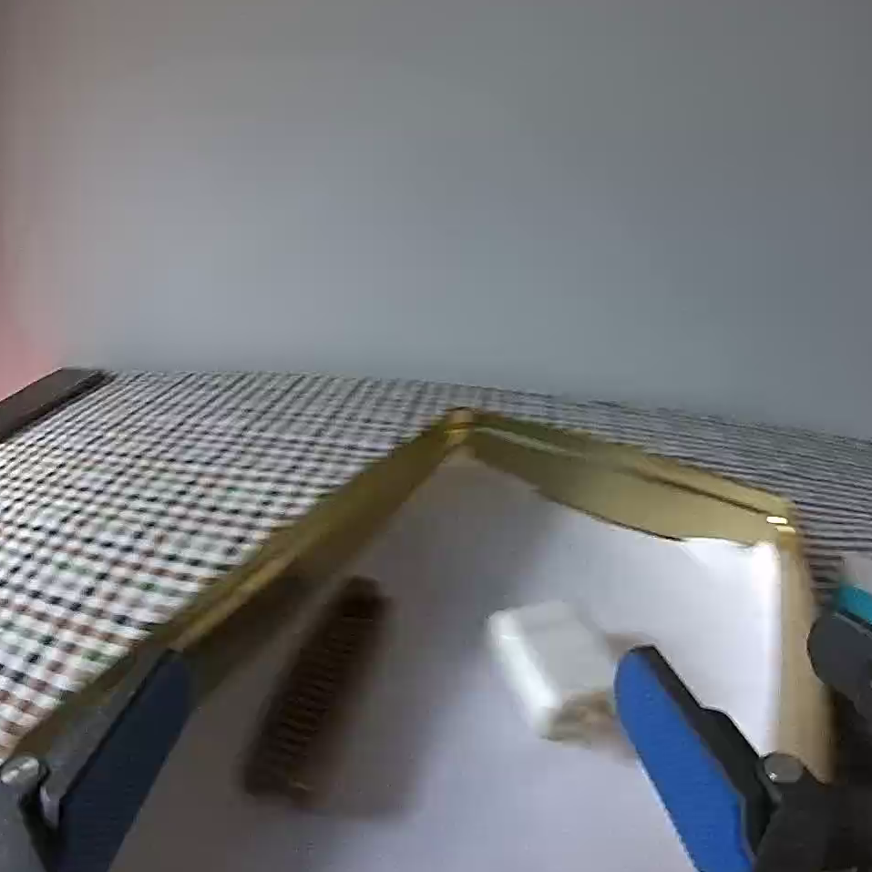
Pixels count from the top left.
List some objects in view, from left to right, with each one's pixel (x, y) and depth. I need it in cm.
1. brown ridged object: [288, 759]; 14.8 cm
2. white block: [560, 671]; 17.1 cm

